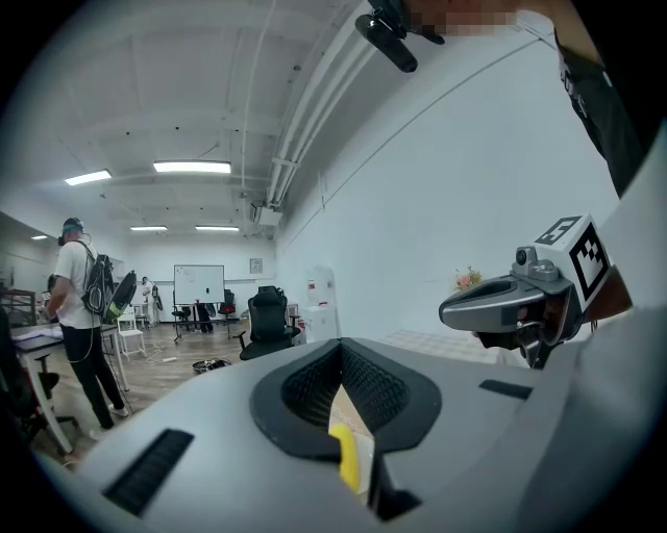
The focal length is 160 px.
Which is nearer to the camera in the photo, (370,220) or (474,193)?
(474,193)

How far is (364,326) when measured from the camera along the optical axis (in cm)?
134.2

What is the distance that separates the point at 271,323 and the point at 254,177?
114.56 inches

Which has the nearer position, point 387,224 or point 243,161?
point 387,224

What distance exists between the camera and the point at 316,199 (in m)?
2.224

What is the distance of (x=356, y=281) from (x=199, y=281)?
12.148 feet

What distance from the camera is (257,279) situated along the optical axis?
5117mm

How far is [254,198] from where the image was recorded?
3561 mm

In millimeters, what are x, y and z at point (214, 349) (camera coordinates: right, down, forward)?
(-2376, 1686, 2430)

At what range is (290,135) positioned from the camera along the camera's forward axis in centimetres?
144.3

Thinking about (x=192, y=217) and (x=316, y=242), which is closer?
(x=316, y=242)

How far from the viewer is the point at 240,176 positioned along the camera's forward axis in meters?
2.638

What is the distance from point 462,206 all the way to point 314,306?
163.7 centimetres

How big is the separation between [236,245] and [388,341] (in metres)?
5.710

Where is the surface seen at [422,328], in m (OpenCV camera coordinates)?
(0.535, 0.392, 0.845)

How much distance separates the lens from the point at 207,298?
3067mm

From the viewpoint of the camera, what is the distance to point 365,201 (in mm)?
1317
